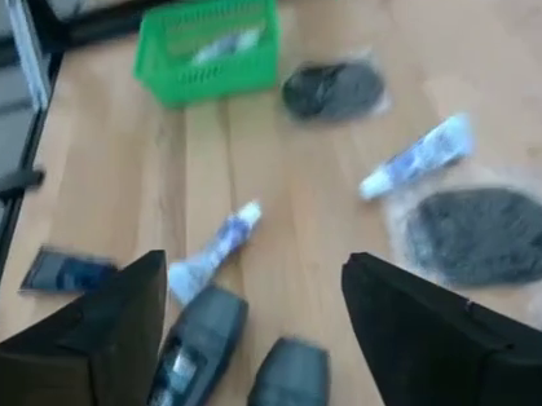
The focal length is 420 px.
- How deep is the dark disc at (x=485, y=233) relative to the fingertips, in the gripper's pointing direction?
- The dark disc at (x=485, y=233) is 17.1 cm ahead.
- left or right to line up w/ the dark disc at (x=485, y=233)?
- Going by the photo, right.
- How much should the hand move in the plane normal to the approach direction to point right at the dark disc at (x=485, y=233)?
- The gripper should go 18.3 cm right and 7.3 cm down.
